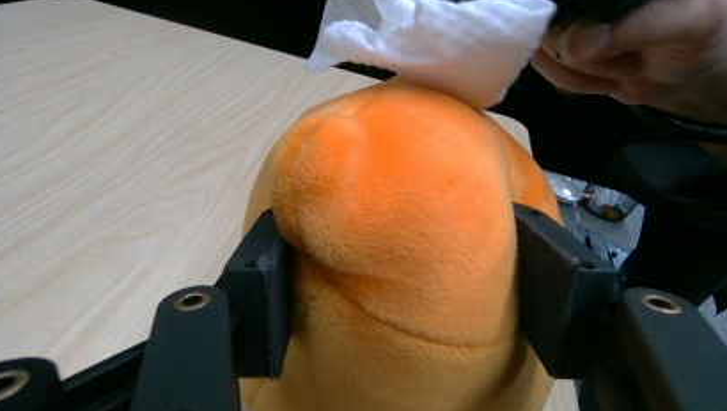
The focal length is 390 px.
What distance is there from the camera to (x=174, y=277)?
19.6 cm

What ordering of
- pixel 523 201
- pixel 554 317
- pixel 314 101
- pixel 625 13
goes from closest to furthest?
pixel 554 317 < pixel 523 201 < pixel 625 13 < pixel 314 101

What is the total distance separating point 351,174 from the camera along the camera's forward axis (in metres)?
0.07

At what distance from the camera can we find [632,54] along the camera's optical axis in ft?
0.57

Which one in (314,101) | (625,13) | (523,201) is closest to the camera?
(523,201)

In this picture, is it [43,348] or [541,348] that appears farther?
[43,348]

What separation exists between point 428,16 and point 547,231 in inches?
2.05

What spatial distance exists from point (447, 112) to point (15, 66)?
408 mm

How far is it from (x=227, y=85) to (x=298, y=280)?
0.34m

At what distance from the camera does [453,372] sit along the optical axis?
0.07 meters

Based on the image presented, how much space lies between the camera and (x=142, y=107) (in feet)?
1.03

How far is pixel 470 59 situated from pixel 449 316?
55 millimetres

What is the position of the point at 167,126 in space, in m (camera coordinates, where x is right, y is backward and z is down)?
(-0.152, -0.298, -0.061)

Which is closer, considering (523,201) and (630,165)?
(523,201)

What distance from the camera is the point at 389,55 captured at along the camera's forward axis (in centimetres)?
9.0

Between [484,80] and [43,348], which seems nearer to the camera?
[484,80]

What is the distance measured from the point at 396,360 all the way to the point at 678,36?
0.577ft

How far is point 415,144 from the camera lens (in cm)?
7.8

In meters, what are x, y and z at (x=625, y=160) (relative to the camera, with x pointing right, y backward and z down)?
(0.220, -0.321, -0.038)

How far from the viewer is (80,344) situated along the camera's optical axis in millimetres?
162

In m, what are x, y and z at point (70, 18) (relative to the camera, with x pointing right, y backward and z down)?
(-0.329, -0.428, -0.210)

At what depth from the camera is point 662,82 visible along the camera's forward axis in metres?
0.19

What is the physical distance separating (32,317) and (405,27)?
0.637ft
